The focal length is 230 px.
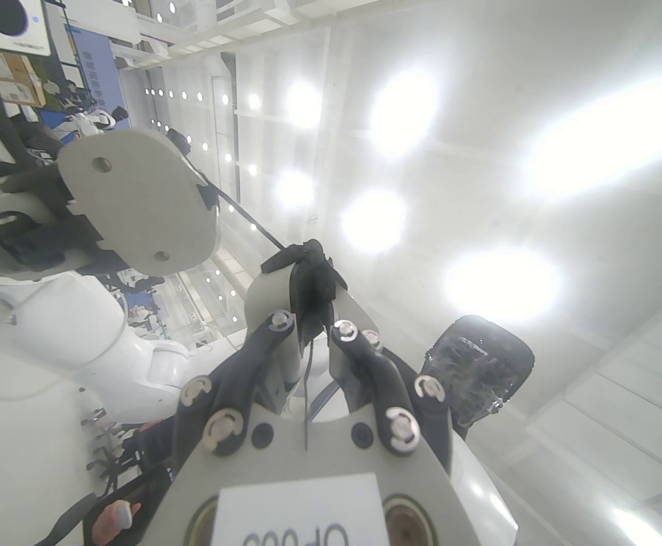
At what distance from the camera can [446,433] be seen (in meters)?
0.064

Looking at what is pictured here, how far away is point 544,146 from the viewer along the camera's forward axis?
89.02 inches

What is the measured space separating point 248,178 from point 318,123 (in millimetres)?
2395

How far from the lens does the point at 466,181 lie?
9.271ft

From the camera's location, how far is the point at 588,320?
109.30 inches

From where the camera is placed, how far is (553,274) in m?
2.802

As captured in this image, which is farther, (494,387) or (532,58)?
(532,58)

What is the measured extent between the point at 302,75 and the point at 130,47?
4.512 meters

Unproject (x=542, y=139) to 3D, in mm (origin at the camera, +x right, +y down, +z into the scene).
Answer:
(2195, -1284, 2254)

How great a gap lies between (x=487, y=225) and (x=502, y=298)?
1095mm

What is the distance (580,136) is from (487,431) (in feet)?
14.128

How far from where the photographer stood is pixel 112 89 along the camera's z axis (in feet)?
15.273

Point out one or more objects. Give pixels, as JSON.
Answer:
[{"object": "thin black zip tie", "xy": [247, 216]}]

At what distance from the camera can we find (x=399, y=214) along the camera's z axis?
3.599 m

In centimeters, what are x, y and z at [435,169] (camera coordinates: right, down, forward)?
(152.7, -132.5, 299.9)

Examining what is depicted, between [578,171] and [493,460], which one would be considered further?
[493,460]

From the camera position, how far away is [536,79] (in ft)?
7.039

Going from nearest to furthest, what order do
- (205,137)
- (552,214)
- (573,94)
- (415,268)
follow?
(573,94), (552,214), (415,268), (205,137)
